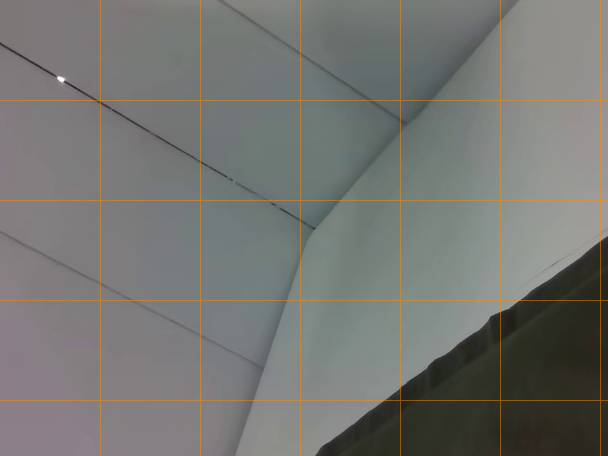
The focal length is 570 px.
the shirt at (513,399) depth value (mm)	417
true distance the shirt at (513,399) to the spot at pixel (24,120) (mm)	1076
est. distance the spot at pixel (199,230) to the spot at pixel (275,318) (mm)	244
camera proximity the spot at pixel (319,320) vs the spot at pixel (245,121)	spot at pixel (319,320)
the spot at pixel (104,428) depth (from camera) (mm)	924
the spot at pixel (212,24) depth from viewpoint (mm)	1045
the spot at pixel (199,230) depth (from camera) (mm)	1210
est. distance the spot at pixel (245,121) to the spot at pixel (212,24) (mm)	204
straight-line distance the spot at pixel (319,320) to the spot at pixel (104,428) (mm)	381
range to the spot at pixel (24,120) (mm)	1151
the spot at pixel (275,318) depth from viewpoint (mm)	1187
